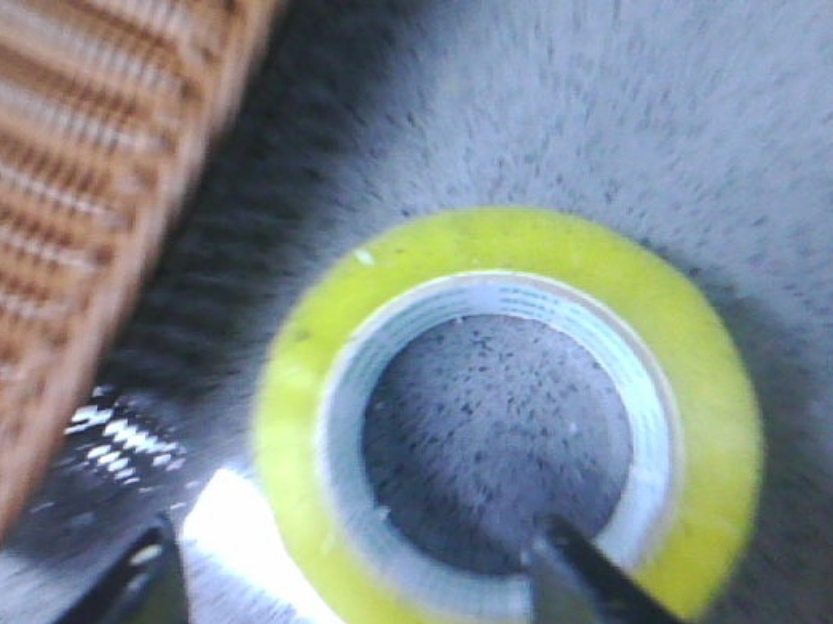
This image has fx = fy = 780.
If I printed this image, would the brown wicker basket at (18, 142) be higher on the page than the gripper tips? yes
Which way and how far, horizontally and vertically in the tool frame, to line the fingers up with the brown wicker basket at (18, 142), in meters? left 0.100 m / up 0.050 m
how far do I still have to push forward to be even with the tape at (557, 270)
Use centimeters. 7.4 cm
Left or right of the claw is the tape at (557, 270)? right
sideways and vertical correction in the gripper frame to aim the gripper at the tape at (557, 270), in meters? right 0.048 m / up 0.029 m
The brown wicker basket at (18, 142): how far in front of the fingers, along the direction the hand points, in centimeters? 15.6 cm
